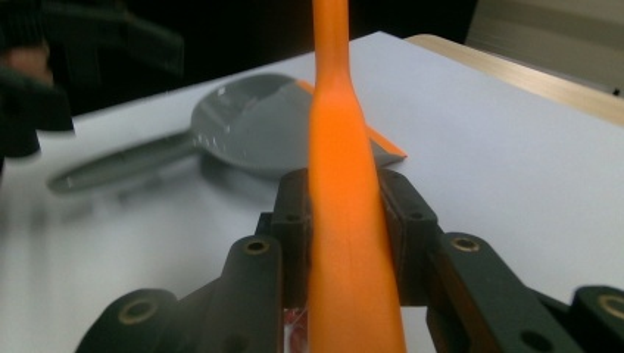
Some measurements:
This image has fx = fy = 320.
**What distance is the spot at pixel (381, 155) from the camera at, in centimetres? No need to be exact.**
About 26 cm.

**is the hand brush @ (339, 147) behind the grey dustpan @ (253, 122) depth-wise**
No.

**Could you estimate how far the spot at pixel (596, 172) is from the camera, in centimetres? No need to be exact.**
About 24 cm.

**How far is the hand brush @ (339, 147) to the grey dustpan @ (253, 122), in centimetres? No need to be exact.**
About 24 cm.

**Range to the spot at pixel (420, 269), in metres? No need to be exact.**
About 0.08 m.

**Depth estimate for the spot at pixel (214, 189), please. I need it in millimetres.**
About 260 mm.

